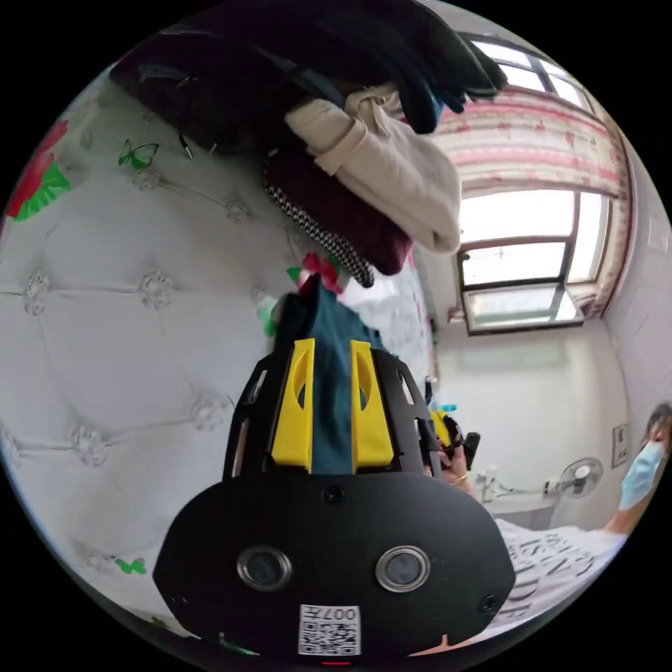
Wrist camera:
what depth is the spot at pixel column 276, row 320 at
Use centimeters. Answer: It's 24.2 centimeters away.
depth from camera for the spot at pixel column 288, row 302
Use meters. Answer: Approximately 0.256 meters.
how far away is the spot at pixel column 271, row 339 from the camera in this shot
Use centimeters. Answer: Estimated at 23.8 centimeters.
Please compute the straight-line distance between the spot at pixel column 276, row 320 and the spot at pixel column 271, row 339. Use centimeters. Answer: Looks like 2.4 centimeters.
